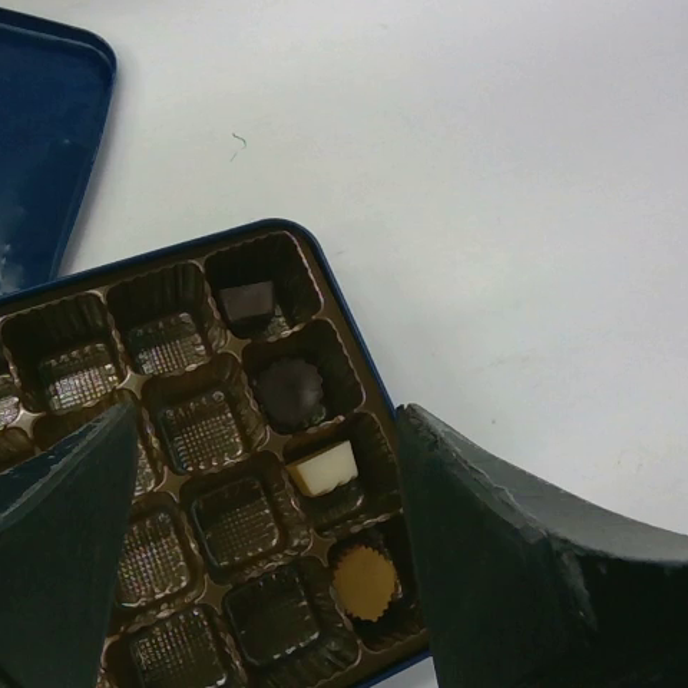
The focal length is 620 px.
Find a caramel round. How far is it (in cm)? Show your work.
Position in the image: (364, 576)
Opposite edges: (346, 611), (381, 553)
Apparent size = √((381 − 346)² + (611 − 553)²) = 68 px
True size ≈ 2.7 cm
Distance = focal length × true size ÷ apparent size = 620 × 2.7 ÷ 68 = 24.6 cm
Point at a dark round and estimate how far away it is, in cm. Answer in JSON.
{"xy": [288, 392], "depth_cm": 27.9}
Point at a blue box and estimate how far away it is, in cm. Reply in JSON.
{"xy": [204, 427], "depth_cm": 27.1}
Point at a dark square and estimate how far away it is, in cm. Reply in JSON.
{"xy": [247, 301], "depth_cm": 28.3}
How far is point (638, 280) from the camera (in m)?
0.35
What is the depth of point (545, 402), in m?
0.32
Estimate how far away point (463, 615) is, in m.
0.10
